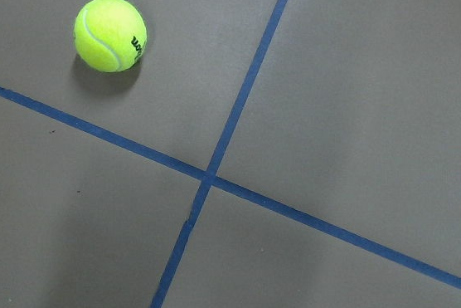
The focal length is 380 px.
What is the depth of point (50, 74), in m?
0.384
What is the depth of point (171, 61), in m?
0.392
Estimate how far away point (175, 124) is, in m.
0.379
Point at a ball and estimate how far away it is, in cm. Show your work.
Pixel: (109, 27)
Edge pixels: (74, 34), (146, 34)
Size in the image = 146 − 74 = 72 px
Actual size ≈ 6.4 cm
Depth = focal length × actual size / size in the image = 380 × 6.4 / 72 = 33.8 cm
